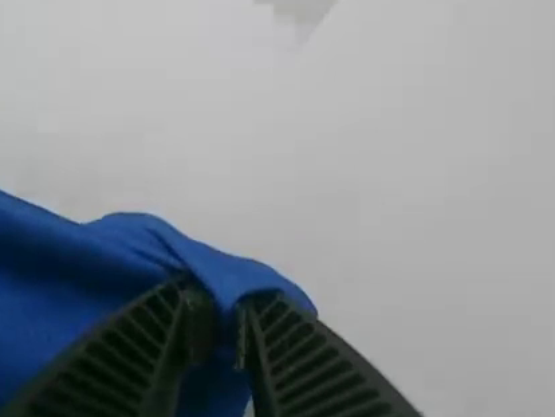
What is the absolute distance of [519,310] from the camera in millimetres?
591

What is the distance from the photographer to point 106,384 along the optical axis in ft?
0.311

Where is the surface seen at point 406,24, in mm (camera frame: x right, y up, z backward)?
(112, 159, -518)

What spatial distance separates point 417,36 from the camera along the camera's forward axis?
0.521 meters

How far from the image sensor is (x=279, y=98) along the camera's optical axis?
55.1 cm

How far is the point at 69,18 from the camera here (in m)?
0.522

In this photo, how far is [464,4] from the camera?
1.663 ft

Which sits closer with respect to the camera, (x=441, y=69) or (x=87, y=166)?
(x=441, y=69)

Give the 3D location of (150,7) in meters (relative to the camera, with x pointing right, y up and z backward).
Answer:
(-0.110, 0.175, -0.517)

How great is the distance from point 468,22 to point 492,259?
228 mm

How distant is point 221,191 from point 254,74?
0.404 ft

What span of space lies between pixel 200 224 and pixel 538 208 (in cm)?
32.2

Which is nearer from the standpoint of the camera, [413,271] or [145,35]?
[145,35]

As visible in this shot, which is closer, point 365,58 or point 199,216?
point 365,58

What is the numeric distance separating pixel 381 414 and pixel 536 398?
0.603 meters

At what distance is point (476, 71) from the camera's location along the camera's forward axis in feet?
1.737

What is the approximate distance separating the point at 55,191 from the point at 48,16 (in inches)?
6.86

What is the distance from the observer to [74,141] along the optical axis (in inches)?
22.75

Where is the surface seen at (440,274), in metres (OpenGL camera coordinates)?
(0.163, -0.066, -0.614)

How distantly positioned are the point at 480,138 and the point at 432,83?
7.0cm

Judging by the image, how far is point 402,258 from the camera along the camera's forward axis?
617mm
